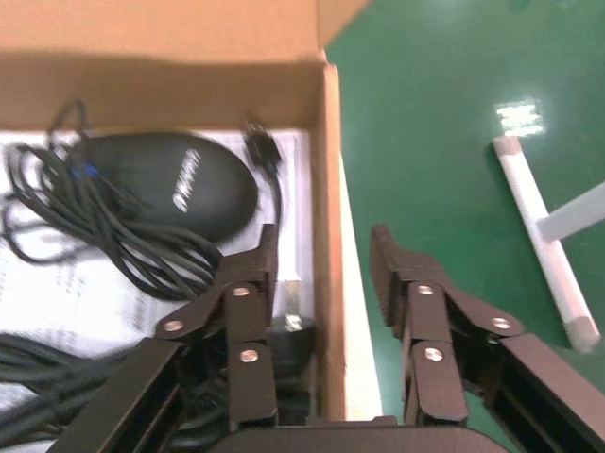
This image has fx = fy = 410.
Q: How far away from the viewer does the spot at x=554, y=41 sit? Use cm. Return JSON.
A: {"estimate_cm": 97.3}
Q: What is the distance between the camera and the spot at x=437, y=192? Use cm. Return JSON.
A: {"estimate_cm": 84.1}
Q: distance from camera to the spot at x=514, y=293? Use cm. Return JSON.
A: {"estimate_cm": 79.4}
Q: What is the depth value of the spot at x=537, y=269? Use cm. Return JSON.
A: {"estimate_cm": 81.1}
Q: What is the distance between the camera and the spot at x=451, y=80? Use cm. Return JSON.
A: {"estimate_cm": 92.0}
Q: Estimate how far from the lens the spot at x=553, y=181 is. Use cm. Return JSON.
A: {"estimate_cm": 86.7}
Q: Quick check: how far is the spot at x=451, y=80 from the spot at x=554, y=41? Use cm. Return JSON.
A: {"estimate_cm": 29.4}
